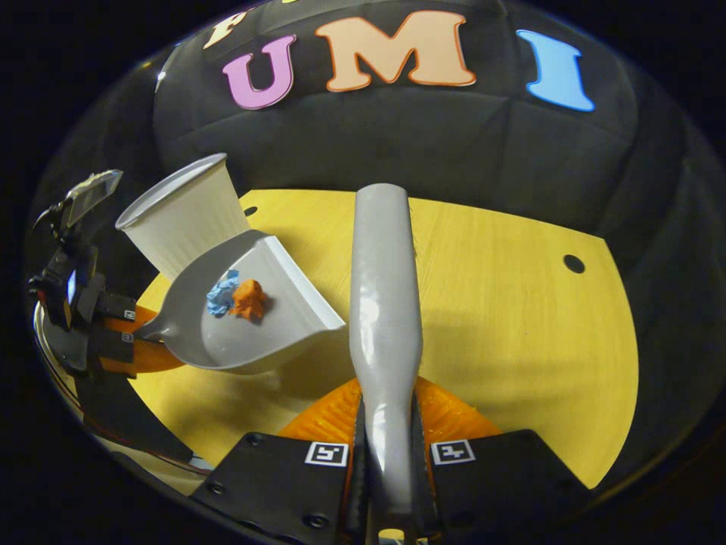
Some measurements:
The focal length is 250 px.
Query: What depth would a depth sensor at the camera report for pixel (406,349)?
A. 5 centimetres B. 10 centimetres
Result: B. 10 centimetres
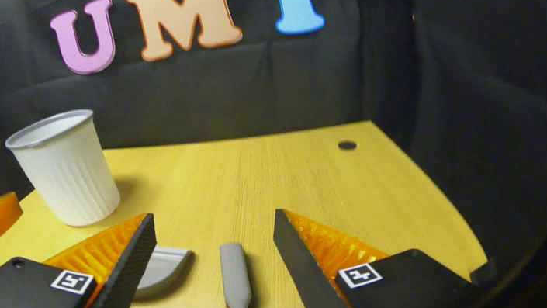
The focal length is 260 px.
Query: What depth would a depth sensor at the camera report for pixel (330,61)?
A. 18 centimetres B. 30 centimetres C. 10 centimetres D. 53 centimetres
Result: D. 53 centimetres
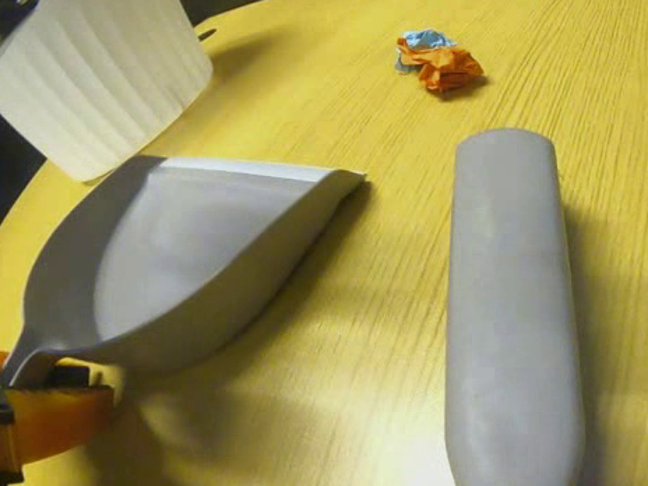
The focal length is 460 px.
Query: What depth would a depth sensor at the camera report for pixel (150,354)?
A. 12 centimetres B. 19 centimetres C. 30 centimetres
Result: B. 19 centimetres
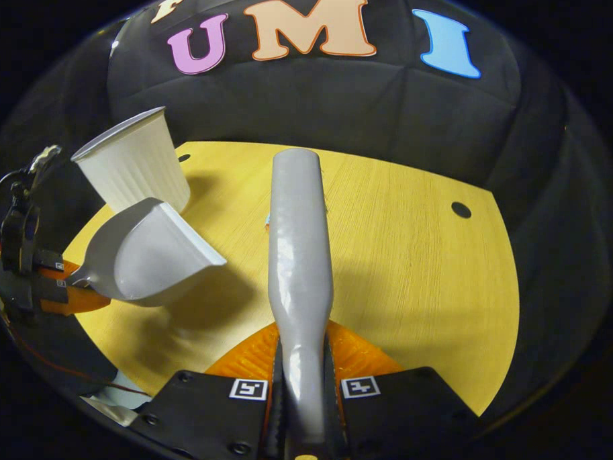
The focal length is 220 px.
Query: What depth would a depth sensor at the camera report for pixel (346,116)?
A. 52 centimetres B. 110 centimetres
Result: A. 52 centimetres
